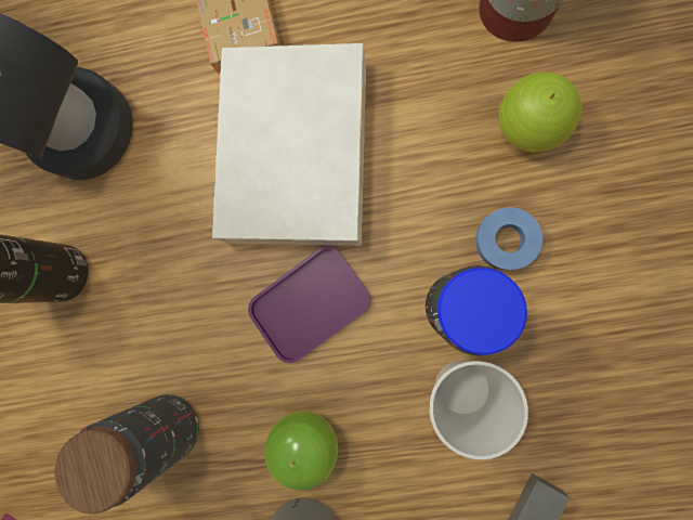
Question: What is the distance between the jar located at (125, 453) and the box located at (290, 145), measured point to point? Report lengths in metres. Reply in plain English.
Answer: The jar located at (125, 453) and the box located at (290, 145) are 0.343 m apart.

Question: the depth at the box located at (290, 145)? Report lengths in metres. Reply in plain English.
Answer: From the look of it, the box located at (290, 145) is 0.497 m from the camera.

Question: Give the depth of the jar located at (125, 453) relative to the camera. Report lengths in metres. Reply in plain English.
Answer: The camera sees the jar located at (125, 453) at a depth of 0.400 m.

